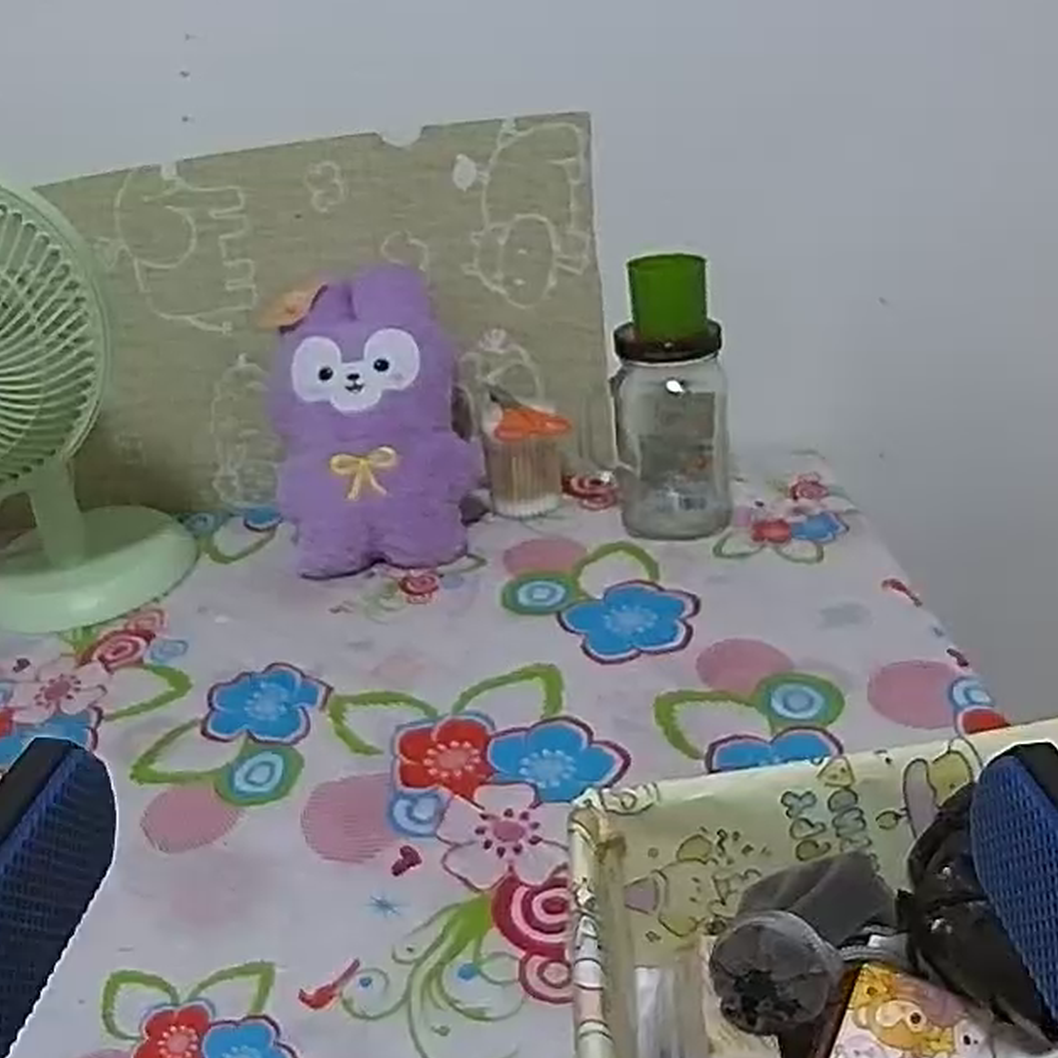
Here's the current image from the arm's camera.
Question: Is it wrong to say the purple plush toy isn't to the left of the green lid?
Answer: Yes.

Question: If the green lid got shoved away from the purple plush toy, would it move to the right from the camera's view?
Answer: Yes.

